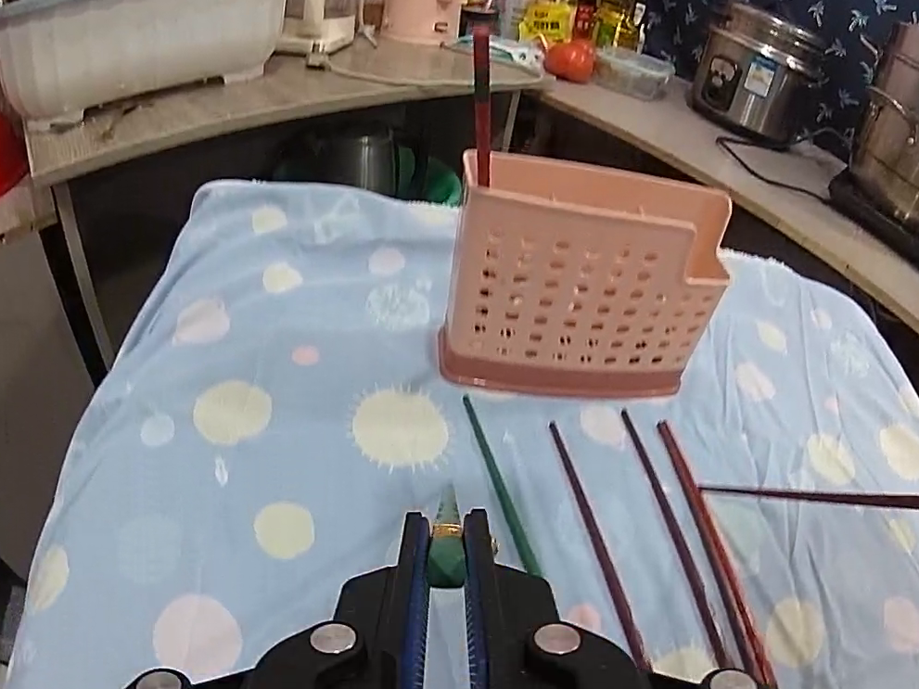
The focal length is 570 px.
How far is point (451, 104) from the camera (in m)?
0.97
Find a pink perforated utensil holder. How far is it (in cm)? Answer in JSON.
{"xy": [585, 281], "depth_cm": 33.2}
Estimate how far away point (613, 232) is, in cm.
30.6
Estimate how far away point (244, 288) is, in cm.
43.1
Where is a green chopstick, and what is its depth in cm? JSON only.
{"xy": [498, 482], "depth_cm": 33.5}
